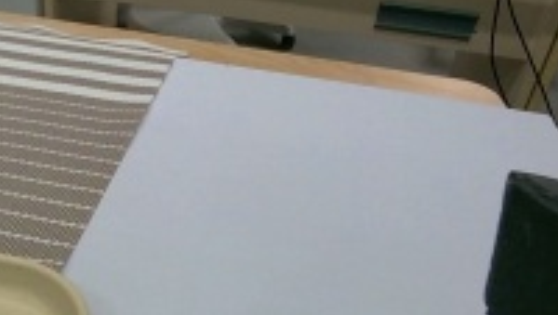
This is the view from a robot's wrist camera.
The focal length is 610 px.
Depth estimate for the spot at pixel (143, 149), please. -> 28.9 cm.
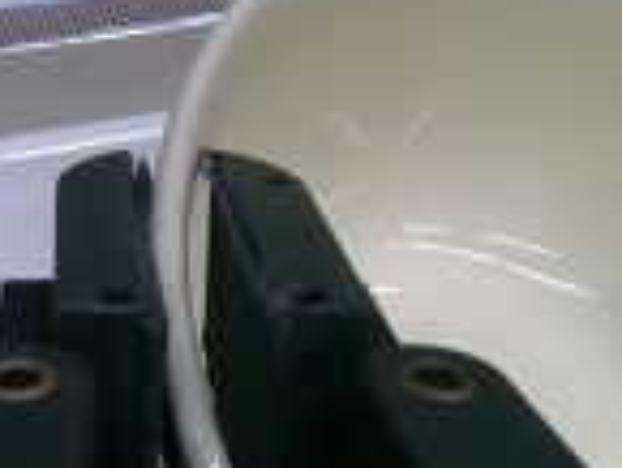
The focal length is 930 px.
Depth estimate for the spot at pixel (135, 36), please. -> 17.6 cm.
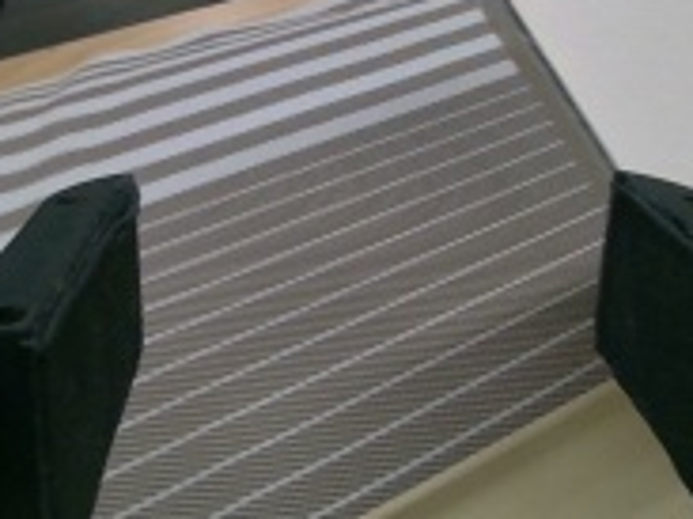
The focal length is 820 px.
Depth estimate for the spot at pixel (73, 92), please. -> 35.9 cm.
